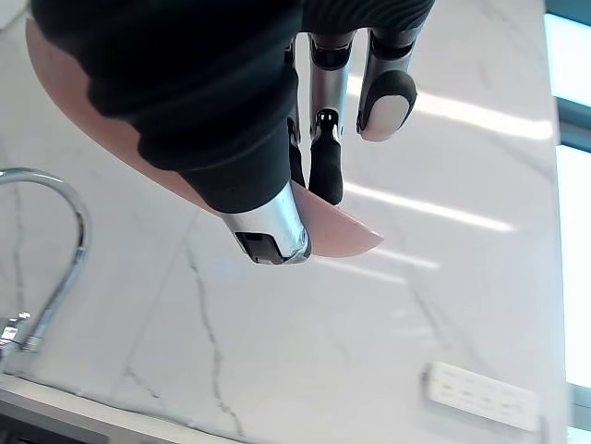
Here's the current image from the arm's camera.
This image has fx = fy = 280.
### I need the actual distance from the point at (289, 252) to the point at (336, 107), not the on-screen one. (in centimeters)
About 9.5 cm

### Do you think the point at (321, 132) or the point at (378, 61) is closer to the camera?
The point at (378, 61)

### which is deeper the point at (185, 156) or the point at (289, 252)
The point at (289, 252)

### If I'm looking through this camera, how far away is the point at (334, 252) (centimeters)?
About 13.1 cm

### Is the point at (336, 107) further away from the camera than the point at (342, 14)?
Yes

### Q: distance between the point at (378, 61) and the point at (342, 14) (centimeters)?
About 5.4 cm

